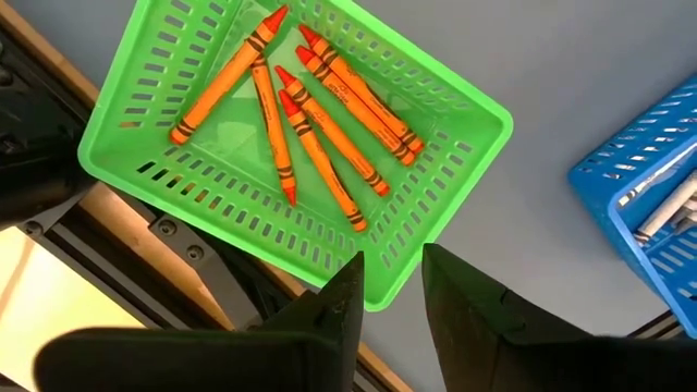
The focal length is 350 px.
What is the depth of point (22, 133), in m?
0.142
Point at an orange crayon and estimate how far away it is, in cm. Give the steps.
Location: (298, 121)
Opposite edges: (280, 90), (361, 230)
Apparent size = √((361 - 280)² + (230 - 90)²) = 162 px
Actual size ≈ 9.2 cm
Depth = focal length × actual size / apparent size = 350 × 9.2 / 162 = 19.9 cm
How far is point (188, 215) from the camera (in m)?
0.156
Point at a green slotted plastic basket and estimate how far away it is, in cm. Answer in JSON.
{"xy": [207, 180], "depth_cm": 18.5}
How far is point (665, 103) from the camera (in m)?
0.201
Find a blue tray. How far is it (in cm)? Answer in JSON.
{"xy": [655, 143], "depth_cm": 17.8}
